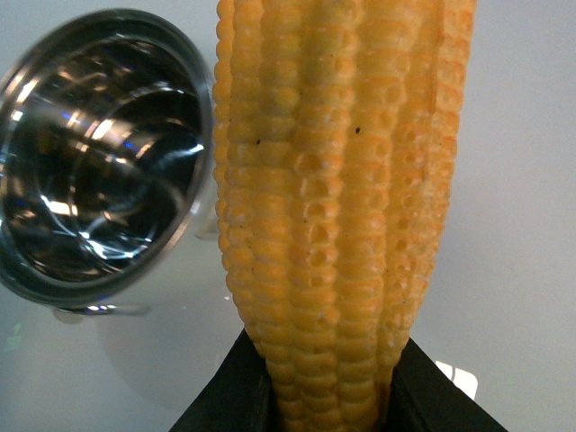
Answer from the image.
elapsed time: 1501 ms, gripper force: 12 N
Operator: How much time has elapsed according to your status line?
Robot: The elapsed time is 1501 ms.
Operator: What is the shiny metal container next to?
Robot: The corn cob
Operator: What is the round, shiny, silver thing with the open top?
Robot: It is a metal pot or bowl.
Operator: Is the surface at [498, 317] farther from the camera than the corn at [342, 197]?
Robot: yes
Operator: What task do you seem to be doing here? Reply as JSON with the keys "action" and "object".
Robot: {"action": "holding or moving", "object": "corn cob"}
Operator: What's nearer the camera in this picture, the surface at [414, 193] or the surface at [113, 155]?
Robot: surface at [414, 193]
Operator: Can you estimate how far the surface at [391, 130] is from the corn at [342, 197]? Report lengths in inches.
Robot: 0.6
